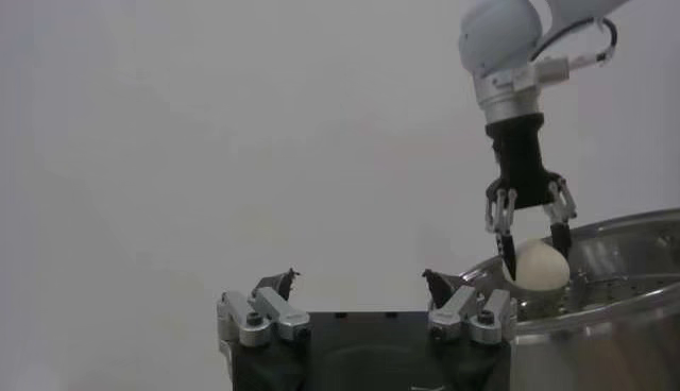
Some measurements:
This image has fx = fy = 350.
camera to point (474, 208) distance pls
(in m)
It's roughly 0.674 m from the lens.

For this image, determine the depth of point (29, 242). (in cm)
Its depth is about 61.4 cm.

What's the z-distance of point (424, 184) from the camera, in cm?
Looks like 67.1 cm.

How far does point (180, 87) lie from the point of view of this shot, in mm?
About 644 mm.

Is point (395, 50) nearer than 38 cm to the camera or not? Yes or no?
no

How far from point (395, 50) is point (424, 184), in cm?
Estimated: 26.9 cm.

